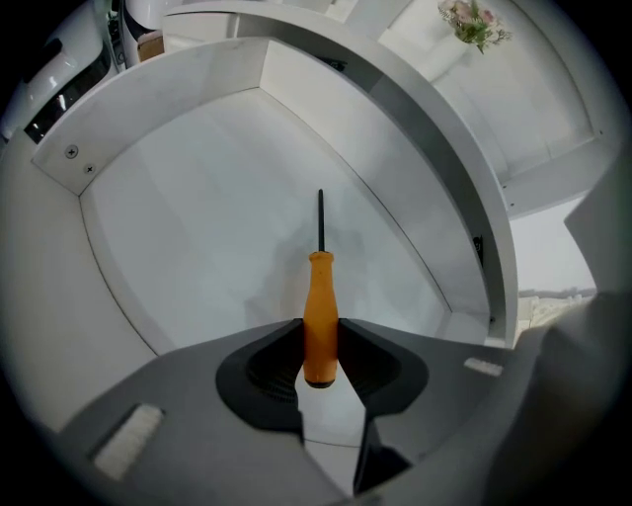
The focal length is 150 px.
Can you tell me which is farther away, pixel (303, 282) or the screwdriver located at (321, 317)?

pixel (303, 282)

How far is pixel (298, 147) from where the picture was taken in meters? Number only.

0.17

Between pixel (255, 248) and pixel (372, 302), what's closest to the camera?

pixel (255, 248)

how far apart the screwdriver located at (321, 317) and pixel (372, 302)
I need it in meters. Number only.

0.10

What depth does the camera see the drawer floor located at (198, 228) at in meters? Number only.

0.12

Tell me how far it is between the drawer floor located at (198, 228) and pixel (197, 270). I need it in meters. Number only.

0.04

